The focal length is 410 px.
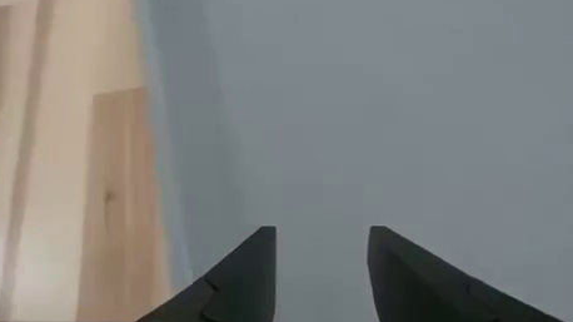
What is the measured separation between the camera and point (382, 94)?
0.637 feet

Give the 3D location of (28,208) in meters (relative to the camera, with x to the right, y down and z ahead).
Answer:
(-0.136, 0.025, 0.210)

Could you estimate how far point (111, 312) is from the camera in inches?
7.30

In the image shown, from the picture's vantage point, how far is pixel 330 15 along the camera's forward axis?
8.36 inches

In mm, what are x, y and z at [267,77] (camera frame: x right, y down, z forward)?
(-10, -43, 208)

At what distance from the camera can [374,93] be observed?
19.5 centimetres

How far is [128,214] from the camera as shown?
0.199m

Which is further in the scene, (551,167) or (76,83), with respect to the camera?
(76,83)

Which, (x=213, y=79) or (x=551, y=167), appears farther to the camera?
(x=213, y=79)

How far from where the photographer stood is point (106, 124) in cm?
21.7

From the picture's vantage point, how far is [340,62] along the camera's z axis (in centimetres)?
20.3

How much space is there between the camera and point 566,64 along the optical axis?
7.18 inches

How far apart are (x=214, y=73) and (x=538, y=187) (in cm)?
16.1

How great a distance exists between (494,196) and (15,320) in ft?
0.755

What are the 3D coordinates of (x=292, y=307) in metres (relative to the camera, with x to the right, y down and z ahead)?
(0.002, 0.063, 0.172)

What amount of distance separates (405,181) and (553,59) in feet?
0.288

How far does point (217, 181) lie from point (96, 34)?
12.1cm

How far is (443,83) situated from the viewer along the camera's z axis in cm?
19.0

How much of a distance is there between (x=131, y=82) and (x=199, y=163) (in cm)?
6.5

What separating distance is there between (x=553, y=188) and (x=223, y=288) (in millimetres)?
158
